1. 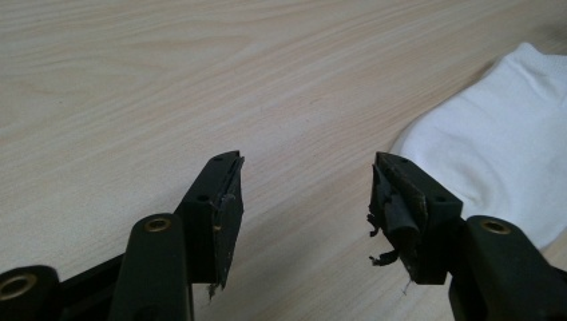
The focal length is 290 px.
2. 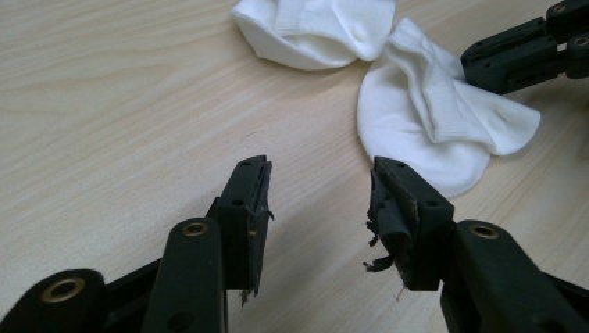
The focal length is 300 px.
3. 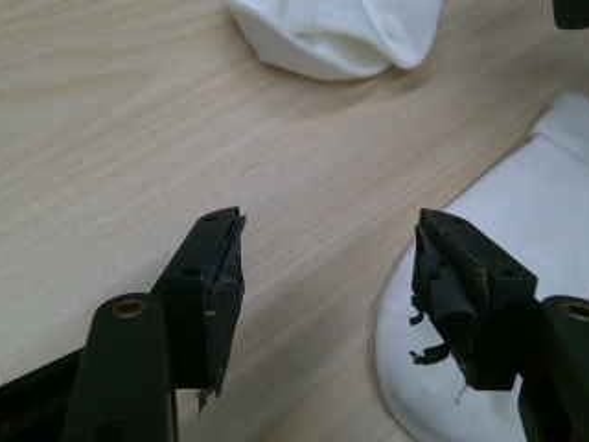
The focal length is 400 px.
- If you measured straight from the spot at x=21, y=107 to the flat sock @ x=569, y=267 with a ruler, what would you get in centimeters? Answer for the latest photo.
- Approx. 21.3 centimeters
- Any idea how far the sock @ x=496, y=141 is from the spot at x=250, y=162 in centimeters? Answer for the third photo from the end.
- Approx. 14.4 centimeters
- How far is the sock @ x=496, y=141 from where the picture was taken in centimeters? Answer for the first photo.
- Approx. 16.8 centimeters
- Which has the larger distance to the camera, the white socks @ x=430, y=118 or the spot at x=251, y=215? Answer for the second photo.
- The white socks @ x=430, y=118
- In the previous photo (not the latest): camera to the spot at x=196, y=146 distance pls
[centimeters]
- Approx. 13.9 centimeters
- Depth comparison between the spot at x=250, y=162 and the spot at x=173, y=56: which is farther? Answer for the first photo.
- The spot at x=173, y=56
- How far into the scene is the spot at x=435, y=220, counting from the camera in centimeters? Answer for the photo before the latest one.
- Approx. 6.7 centimeters
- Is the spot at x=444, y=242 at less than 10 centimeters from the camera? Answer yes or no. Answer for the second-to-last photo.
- Yes
